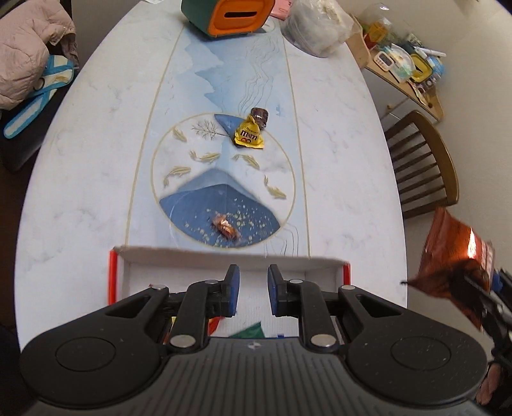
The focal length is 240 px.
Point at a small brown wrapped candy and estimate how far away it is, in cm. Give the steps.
Position in the image: (226, 226)
Edges: (215, 216), (236, 239)
Size in the image = √((236 - 215)² + (239 - 216)²) = 31 px
True size ≈ 4.7 cm
Distance = focal length · true size / size in the image = 240 · 4.7 / 31 = 36.4 cm
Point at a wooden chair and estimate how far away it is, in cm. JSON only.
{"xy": [419, 163], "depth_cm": 91.6}
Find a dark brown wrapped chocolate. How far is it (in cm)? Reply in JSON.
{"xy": [260, 116], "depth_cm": 41.6}
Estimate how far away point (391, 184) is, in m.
0.547
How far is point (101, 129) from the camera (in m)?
0.325
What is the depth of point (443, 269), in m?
0.132
